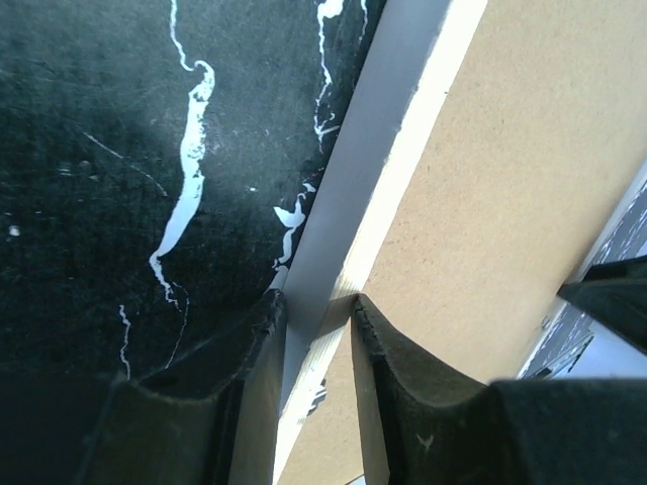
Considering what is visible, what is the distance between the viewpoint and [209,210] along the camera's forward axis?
0.115 m

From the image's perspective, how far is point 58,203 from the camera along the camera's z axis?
0.090m

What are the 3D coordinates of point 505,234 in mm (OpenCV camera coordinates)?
(100, -4, 238)

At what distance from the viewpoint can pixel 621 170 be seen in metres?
0.326

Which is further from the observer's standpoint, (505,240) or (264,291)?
(505,240)

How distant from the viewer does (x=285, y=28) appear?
0.103 metres

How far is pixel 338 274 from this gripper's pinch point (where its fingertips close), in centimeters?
1.9

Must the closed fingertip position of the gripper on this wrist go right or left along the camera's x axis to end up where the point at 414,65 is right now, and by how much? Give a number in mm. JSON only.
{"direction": "right", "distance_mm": 26}

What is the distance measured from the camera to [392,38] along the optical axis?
11.8 centimetres

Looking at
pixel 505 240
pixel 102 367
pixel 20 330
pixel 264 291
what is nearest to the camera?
pixel 20 330

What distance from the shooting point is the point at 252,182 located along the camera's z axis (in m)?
0.120

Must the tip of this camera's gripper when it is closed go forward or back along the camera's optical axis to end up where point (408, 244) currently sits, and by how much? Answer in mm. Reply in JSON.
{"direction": "forward", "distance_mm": 26}

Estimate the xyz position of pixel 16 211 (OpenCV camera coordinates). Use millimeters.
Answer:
(-60, -6, 85)

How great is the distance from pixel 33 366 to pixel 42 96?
6.5 cm

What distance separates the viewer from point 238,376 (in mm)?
76

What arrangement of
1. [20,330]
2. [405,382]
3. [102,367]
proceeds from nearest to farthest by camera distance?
[405,382], [20,330], [102,367]

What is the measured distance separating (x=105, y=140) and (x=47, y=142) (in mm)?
11

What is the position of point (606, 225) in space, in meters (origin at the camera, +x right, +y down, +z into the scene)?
(0.245, -0.014, 0.375)

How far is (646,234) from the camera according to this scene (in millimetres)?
647

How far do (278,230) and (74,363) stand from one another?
65mm

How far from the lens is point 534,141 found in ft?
0.675

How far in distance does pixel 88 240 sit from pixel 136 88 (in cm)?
3.6

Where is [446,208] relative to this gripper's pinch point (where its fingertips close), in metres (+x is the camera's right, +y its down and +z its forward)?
(0.053, -0.033, 0.031)

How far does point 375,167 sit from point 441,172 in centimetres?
5.1

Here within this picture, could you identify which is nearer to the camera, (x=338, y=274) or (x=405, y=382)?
(x=405, y=382)
